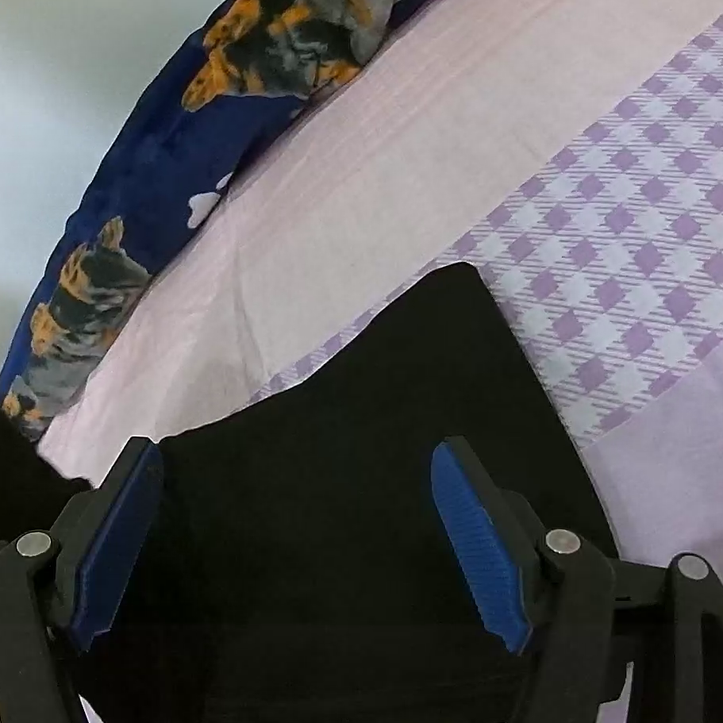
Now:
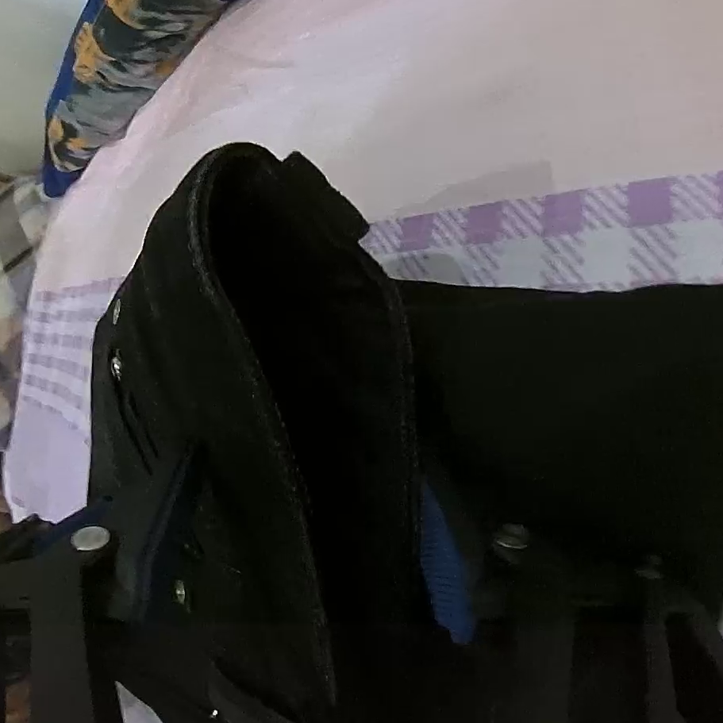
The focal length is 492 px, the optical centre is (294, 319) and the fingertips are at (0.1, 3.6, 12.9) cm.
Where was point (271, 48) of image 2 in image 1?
[203, 296]
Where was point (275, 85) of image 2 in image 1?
[215, 318]
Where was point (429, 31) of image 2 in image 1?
[307, 252]
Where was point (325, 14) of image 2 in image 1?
[246, 260]
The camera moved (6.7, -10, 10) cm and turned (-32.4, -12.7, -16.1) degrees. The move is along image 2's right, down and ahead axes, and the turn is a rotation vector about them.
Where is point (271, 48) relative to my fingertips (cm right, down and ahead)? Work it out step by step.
Match in image 1: (203, 296)
Lens distortion: large, but it mostly cancels out here
Without the rotation = (203, 296) rotated by (32.4, 12.7, 16.1) degrees = (365, -36)
Disparity in x = 365 − 271 = 94 px
Pixels from centre = 365 − 294 = 71 px
Depth = (focal length × move right − pixels from centre × move ahead) / disparity = (492 × 6.7 − 71 × 10) / 94 = (3296.4 − 710) / 94 = 2586.4 / 94 = 27.5 cm
Right of the camera ≈ -1.5 cm
Down from the camera ≈ -17.0 cm
From the fingertips = (right, down, depth) − fingertips = (-1.5, -17.0, 27.5) − (0.1, 3.6, 12.9) = (-1.6, -20.6, 14.6) cm
Between the fingers? no
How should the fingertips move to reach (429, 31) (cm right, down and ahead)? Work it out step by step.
Match in image 1: (307, 252)
Lens distortion: too large to triangulate
Estimated depth ≈ 16.9 cm
Right of the camera ≈ 5.5 cm
Down from the camera ≈ -11.7 cm
From the fingertips = (right, down, depth) − fingertips = (5.5, -11.7, 16.9) − (0.1, 3.6, 12.9) = (5.4, -15.3, 4.0) cm
Between the fingers? no
